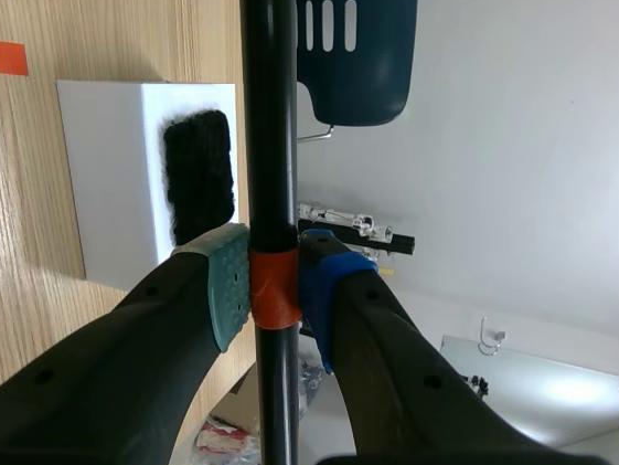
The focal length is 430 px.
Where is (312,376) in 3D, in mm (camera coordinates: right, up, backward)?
(17, -766, -2306)

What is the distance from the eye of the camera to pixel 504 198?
1754 millimetres

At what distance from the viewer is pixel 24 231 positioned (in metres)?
0.296

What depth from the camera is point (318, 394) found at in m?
2.520

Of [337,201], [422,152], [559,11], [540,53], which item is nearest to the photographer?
[559,11]

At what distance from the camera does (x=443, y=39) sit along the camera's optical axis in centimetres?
134.2

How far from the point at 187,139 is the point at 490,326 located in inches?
97.35

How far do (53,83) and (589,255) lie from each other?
6.793ft

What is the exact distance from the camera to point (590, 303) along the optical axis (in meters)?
2.065

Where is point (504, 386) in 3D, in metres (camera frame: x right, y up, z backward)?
(1.082, -0.851, -2.362)

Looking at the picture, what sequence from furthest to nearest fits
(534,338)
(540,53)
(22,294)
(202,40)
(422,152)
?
(534,338)
(422,152)
(540,53)
(202,40)
(22,294)

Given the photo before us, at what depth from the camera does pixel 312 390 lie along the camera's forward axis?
2295 millimetres

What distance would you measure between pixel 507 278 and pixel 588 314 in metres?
0.450

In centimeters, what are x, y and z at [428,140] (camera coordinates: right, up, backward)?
(46.1, 35.5, -166.5)

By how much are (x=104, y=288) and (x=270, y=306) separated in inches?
11.65

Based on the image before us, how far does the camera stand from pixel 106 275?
33.6 centimetres

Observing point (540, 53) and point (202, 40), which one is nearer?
point (202, 40)

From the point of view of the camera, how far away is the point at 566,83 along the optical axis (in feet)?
4.290

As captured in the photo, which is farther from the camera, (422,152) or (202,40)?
(422,152)

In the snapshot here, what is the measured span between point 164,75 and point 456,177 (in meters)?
1.555

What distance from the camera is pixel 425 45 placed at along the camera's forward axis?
1.378 metres

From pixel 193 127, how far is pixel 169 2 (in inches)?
5.85

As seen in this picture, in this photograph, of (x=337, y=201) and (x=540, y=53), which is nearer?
(x=540, y=53)
